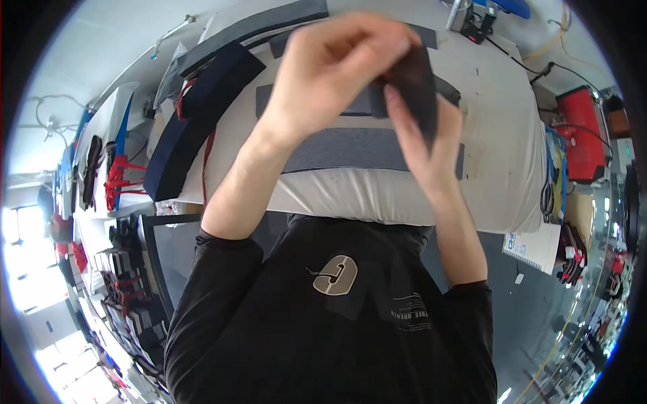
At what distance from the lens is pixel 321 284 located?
27.2 cm

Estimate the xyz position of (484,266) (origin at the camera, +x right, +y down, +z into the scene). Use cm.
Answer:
(24.7, 8.5, 24.0)

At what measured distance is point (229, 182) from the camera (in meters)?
0.20

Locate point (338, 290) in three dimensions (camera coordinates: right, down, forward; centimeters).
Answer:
(2.0, 10.7, 26.7)

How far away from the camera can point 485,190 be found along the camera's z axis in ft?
1.37

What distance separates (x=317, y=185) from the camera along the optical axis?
47.5cm

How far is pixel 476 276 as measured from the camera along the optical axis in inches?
9.33

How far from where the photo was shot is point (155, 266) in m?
0.70

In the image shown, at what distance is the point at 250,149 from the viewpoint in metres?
0.16

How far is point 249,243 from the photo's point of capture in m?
0.30

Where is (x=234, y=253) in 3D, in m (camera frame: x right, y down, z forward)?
(-0.121, 0.057, 0.260)

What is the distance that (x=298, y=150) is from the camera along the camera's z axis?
0.46 metres
